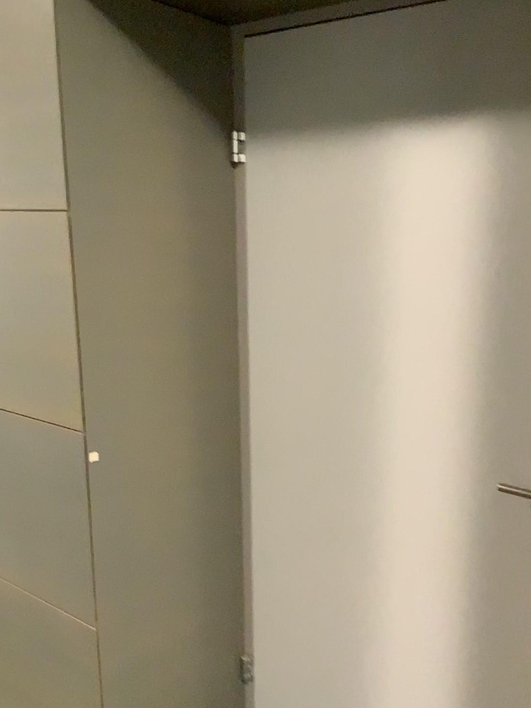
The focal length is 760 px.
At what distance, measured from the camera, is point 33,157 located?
5.72 ft

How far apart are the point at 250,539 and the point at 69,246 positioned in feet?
3.24

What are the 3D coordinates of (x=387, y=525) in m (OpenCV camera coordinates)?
(0.30, 0.42, 1.86)

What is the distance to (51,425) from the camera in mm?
1880

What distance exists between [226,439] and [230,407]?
0.09 m

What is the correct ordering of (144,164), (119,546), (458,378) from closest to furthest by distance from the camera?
(458,378), (144,164), (119,546)

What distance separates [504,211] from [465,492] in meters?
0.63

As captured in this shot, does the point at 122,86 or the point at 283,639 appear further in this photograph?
the point at 283,639

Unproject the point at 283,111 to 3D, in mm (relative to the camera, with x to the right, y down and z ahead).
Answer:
(44, -596, 1876)

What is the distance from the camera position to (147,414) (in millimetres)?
1893

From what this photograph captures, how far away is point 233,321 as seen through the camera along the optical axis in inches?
81.1

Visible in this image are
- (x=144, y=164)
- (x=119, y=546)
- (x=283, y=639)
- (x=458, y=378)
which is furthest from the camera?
(x=283, y=639)

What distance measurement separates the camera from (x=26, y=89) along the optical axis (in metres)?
1.72

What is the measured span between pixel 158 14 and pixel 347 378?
951 mm

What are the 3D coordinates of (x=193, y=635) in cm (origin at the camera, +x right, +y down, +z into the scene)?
(-20, 80, 213)

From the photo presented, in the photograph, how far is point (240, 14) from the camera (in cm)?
182

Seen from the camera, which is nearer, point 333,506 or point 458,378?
point 458,378

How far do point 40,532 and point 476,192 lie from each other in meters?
1.37

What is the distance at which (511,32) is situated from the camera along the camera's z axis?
58.5 inches

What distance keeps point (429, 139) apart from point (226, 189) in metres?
0.57

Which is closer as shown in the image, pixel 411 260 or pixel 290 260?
pixel 411 260

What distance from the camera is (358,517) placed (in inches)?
75.4

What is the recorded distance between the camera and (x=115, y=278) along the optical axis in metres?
1.80
